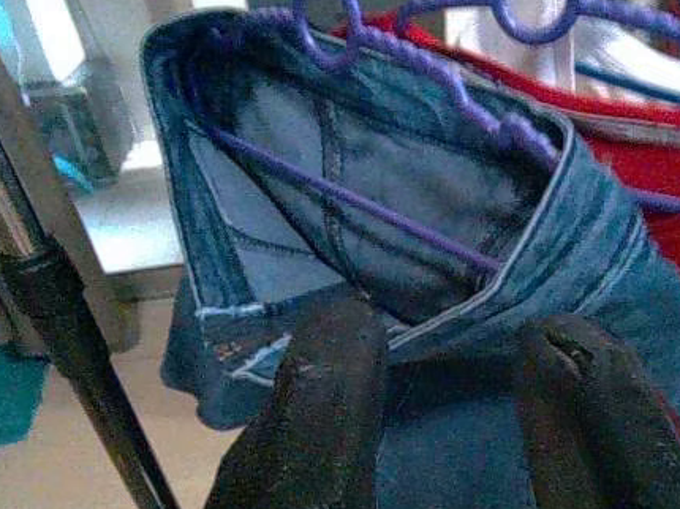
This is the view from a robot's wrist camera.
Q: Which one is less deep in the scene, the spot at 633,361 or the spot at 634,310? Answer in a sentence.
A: Between the spot at 633,361 and the spot at 634,310, the one closer to the camera is the spot at 633,361.
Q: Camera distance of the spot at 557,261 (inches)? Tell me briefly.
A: The depth at the spot at 557,261 is 7.6 inches.
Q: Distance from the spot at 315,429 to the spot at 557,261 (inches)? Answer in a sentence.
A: The vector from the spot at 557,261 to the spot at 315,429 has a length of 5.7 inches.
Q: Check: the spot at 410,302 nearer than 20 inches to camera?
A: yes
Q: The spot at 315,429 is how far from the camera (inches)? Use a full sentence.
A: The camera's distance to the spot at 315,429 comes out to 2.7 inches.
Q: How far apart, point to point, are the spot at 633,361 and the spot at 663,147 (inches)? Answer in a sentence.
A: A string stretched from the spot at 633,361 to the spot at 663,147 would measure 7.9 inches.
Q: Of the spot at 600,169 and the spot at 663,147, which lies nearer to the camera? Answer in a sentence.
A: Of the spot at 600,169 and the spot at 663,147, the one in front from the camera's view is the spot at 600,169.
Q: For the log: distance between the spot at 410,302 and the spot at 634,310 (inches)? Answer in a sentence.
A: Between the spot at 410,302 and the spot at 634,310, the distance is 4.6 inches.
